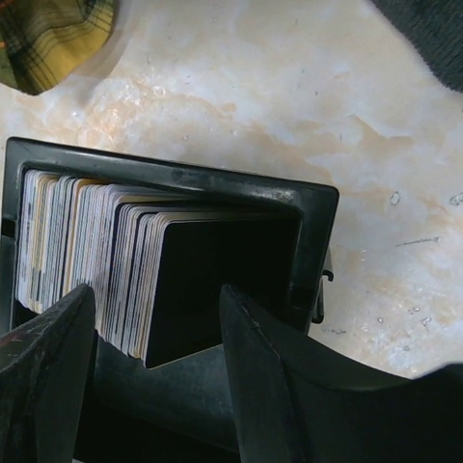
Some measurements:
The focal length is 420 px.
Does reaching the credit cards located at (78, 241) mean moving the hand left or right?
Left
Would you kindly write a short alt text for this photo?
A stack of thin cards sits in a black container on a pale, marbled surface, with dark gripper fingers in the foreground.
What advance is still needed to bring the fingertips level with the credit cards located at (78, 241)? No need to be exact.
~16 mm
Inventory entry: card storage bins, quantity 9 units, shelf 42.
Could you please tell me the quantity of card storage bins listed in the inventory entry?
The entry lists a quantity of 9 units.
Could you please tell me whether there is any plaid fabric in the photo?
Yes, a piece of yellow and dark plaid fabric is in the top left corner.
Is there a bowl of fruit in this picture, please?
No, there isn't.
